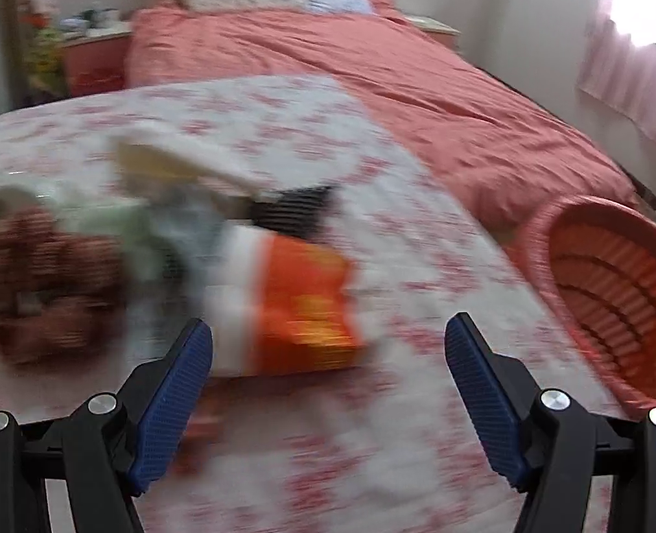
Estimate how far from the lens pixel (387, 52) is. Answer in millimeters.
It's about 1525 mm away.

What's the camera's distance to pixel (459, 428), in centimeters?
Around 19.1 cm.

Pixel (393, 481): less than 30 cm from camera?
yes

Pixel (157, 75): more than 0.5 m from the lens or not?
yes

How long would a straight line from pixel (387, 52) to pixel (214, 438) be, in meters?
Just about 1.706 m.

